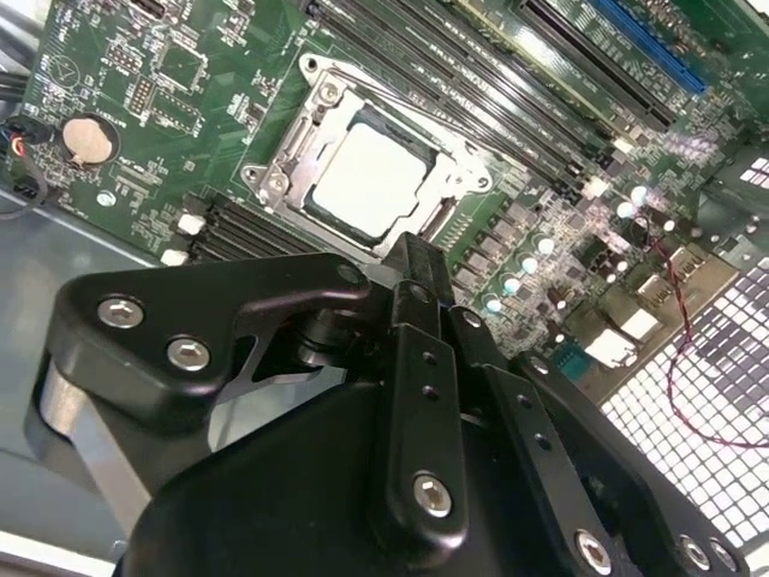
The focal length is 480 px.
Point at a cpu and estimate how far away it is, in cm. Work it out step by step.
Location: (371, 182)
Endpoints: (332, 158), (411, 209)
Size in pixels = √((411 − 332)² + (209 − 158)²) = 94 px
Actual size ≈ 4.4 cm
Depth = focal length × actual size ÷ size in pixels = 480 × 4.4 ÷ 94 = 22.5 cm
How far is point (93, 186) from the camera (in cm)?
22.3
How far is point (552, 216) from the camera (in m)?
0.24
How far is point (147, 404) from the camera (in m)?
0.07
